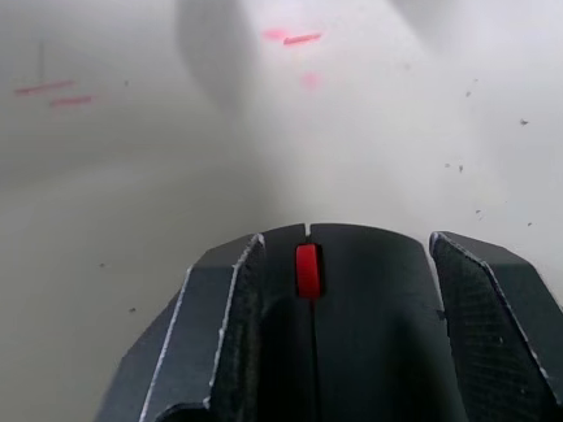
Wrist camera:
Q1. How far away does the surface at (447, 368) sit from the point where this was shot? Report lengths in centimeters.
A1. About 9.2 cm

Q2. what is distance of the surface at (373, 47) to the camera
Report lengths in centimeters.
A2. About 18.3 cm

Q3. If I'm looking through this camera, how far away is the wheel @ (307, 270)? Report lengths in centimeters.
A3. About 10.3 cm

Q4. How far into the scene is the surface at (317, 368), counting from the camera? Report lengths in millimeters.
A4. About 90 mm

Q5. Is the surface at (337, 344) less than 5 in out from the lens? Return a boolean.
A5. True

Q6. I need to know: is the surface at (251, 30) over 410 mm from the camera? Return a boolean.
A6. False

